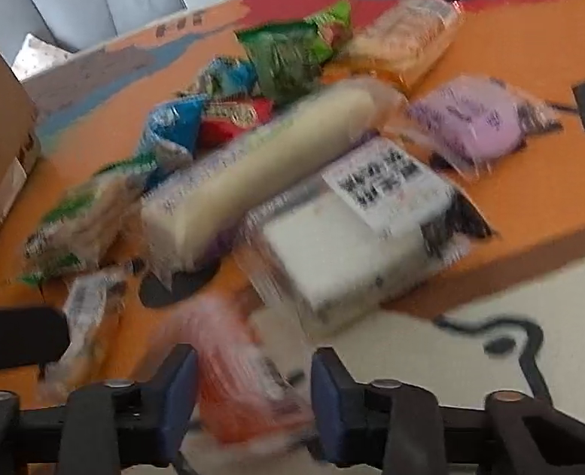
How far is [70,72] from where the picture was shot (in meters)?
0.52

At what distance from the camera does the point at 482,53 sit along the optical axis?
0.30 metres

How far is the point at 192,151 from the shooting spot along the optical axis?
0.29 m

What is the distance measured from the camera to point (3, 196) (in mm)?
306

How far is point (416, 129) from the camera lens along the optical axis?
8.96 inches

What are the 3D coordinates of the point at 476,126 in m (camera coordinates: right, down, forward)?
(0.074, -0.044, 0.214)

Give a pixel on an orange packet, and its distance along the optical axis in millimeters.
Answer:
[236, 376], 135 millimeters

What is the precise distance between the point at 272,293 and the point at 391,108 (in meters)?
0.11

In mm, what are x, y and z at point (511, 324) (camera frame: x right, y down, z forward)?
(70, 28, 167)

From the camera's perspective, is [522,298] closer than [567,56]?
Yes

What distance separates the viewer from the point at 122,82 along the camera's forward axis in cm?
43.8

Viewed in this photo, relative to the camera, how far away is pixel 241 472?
156 mm

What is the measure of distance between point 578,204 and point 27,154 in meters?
0.33

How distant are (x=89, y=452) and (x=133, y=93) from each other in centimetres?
37.9

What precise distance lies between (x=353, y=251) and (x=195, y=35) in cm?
36.6

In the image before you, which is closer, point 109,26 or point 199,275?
point 199,275

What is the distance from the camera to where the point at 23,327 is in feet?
0.49

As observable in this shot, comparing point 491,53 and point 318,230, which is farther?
point 491,53
